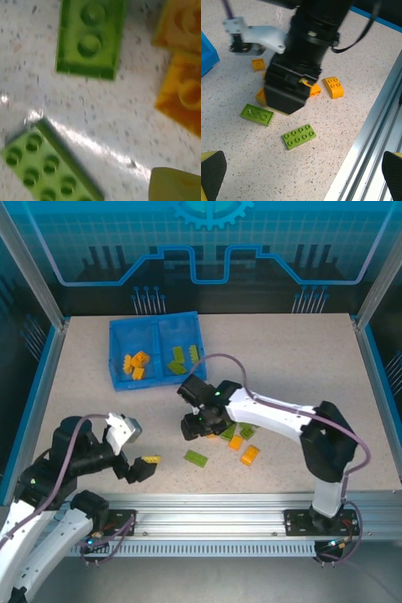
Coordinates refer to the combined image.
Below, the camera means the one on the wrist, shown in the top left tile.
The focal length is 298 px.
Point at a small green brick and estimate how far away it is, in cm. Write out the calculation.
Location: (50, 179)
Edge pixels: (31, 193), (75, 158)
Size in the image = sqrt((75 - 31)^2 + (193 - 158)^2) = 56 px
Actual size ≈ 3.4 cm
Depth = focal length * actual size / size in the image = 298 * 3.4 / 56 = 18.1 cm
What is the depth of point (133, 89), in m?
0.16
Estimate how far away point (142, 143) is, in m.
0.17
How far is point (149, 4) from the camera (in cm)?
15.0
